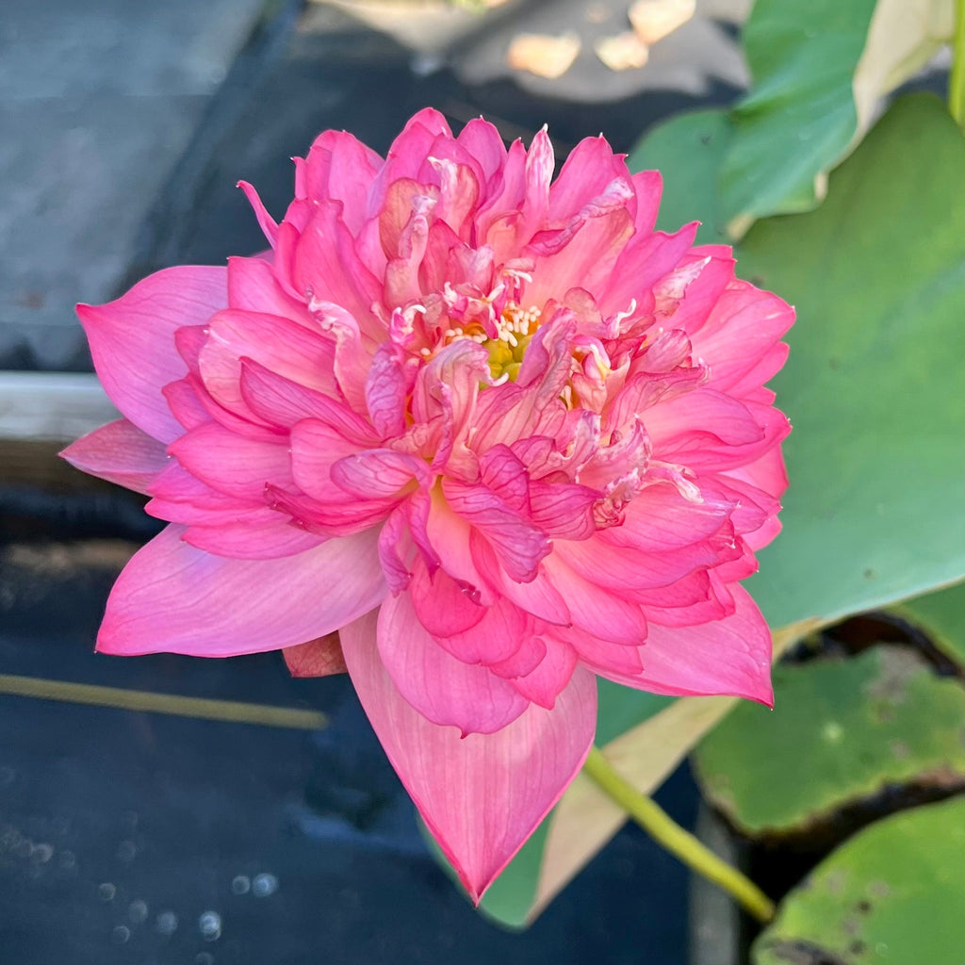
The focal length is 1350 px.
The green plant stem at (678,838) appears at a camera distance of 36.8 cm.
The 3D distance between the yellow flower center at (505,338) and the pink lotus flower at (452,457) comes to 4.1 cm.
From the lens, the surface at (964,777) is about 40.8 cm away.
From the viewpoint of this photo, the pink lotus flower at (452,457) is 26.7 cm away.
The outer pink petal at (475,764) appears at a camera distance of 28.0 cm.
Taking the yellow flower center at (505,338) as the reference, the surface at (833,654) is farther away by 14.5 cm.
